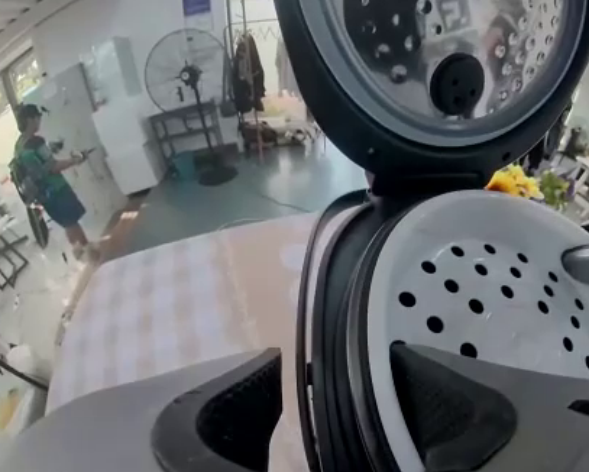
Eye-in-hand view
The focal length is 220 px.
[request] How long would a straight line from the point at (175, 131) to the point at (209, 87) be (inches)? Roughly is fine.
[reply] Roughly 25 inches in a straight line.
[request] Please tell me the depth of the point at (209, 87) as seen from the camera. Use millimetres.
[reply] The camera is 2237 millimetres from the point at (209, 87).
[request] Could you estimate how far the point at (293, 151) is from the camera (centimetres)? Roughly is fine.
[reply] Maybe 261 centimetres.
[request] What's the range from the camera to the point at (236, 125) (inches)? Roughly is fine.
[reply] Depth: 100 inches.
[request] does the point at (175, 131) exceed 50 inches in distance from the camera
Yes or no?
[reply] yes
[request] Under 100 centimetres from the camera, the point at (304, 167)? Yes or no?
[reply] no
